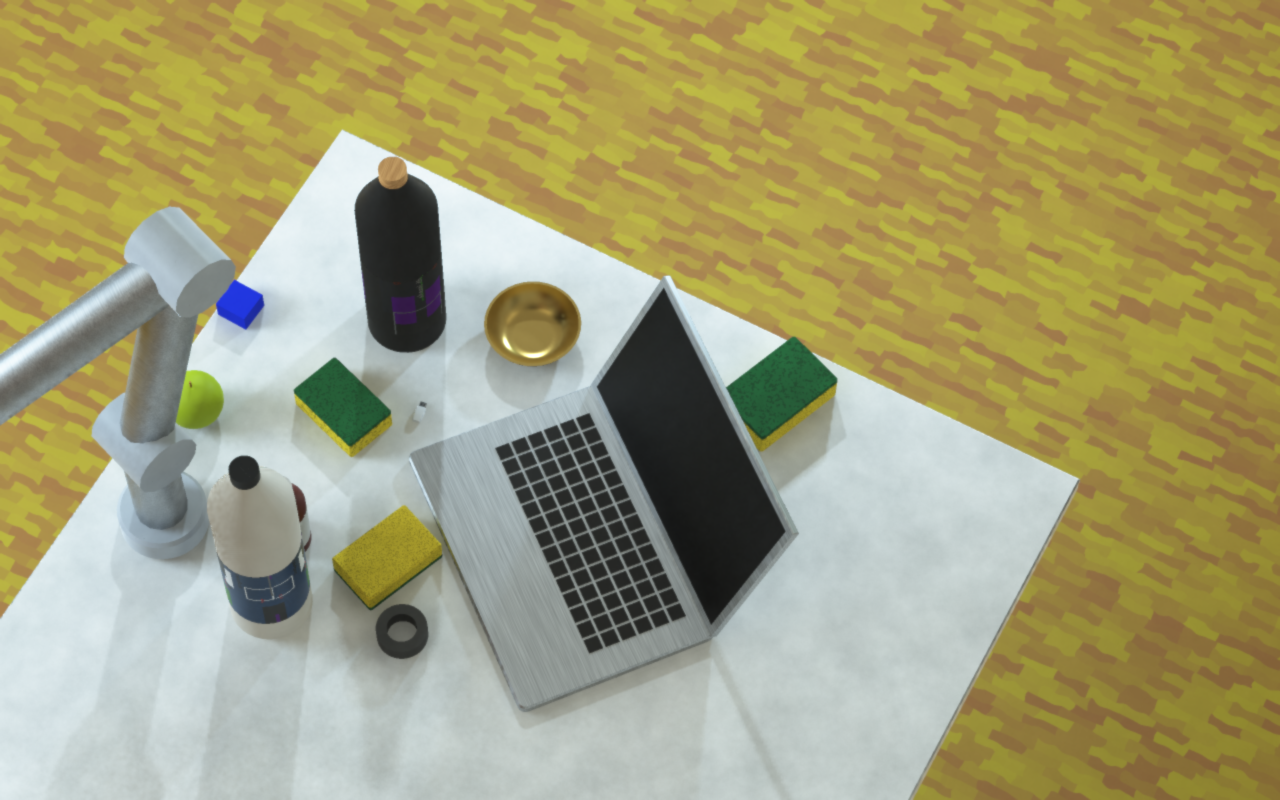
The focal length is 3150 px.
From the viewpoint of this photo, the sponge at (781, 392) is 3.4m away.
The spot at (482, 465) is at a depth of 3.4m.
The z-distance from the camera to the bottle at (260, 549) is 3.1m.
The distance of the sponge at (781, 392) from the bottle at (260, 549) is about 0.6m.
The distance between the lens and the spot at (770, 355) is 3.5m.
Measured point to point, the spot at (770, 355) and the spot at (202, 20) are 1.5m apart.
